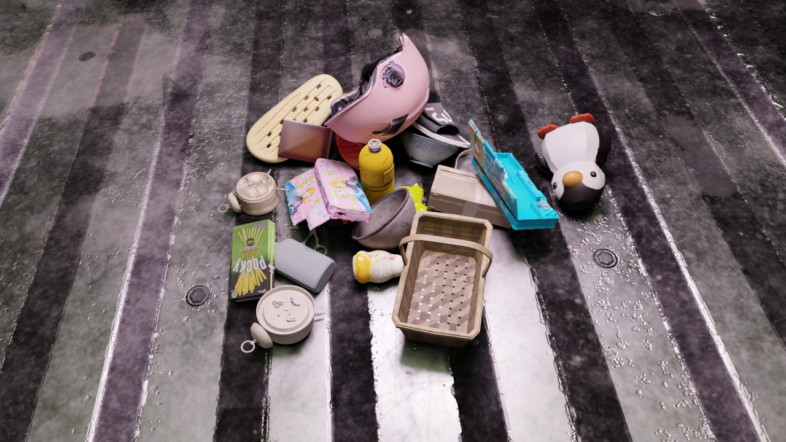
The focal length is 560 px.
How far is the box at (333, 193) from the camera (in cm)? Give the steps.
Opposite edges: (285, 195), (365, 195)
True size across the line of sight ≈ 16.4 cm
Size in pixels = 365 − 285 = 80 px
Distance from the camera = focal length × true size / size in pixels = 560 × 16.4 / 80 = 114.8 cm
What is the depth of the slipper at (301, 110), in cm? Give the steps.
Opposite edges: (333, 76), (255, 157)
True size across the line of sight ≈ 26.2 cm
Size in pixels = √((333 − 255)² + (157 − 76)²) = 112 px
Distance from the camera = focal length × true size / size in pixels = 560 × 26.2 / 112 = 131.0 cm
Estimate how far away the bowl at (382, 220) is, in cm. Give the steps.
Opposite edges: (408, 191), (359, 243)
True size across the line of sight ≈ 14.2 cm
Size in pixels = √((408 − 359)² + (243 − 191)²) = 71 px
Distance from the camera = focal length × true size / size in pixels = 560 × 14.2 / 71 = 112.0 cm
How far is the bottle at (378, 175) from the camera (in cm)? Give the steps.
Opposite edges: (372, 138), (378, 200)
True size across the line of sight ≈ 12.7 cm
Size in pixels = √((378 − 372)² + (200 − 138)²) = 62 px
Distance from the camera = focal length × true size / size in pixels = 560 × 12.7 / 62 = 114.7 cm
